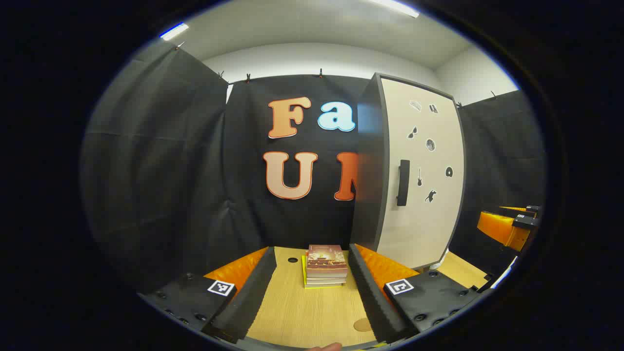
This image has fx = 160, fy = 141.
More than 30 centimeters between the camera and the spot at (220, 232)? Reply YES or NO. YES
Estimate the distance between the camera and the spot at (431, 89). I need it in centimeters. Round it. Roughly 40 centimeters from the viewpoint.
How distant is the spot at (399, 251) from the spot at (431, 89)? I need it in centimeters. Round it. It comes to 73 centimeters.
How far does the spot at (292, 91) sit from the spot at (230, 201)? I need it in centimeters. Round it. Around 97 centimeters, point to point.
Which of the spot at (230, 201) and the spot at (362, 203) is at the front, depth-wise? The spot at (362, 203) sits closer.
